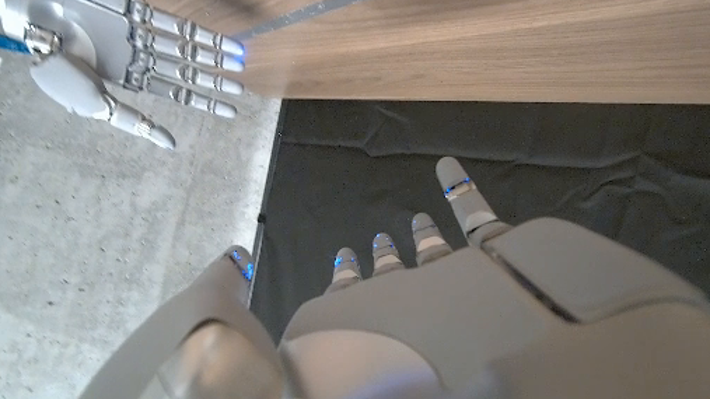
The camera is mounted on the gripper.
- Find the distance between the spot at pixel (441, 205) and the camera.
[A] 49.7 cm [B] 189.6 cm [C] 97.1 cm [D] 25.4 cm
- A
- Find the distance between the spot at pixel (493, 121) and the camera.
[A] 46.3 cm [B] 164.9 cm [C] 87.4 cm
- A
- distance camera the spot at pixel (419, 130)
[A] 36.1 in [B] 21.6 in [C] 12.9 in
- B
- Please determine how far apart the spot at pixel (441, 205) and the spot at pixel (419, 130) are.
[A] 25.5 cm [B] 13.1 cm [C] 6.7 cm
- B
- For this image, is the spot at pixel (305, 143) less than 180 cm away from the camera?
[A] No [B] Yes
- B
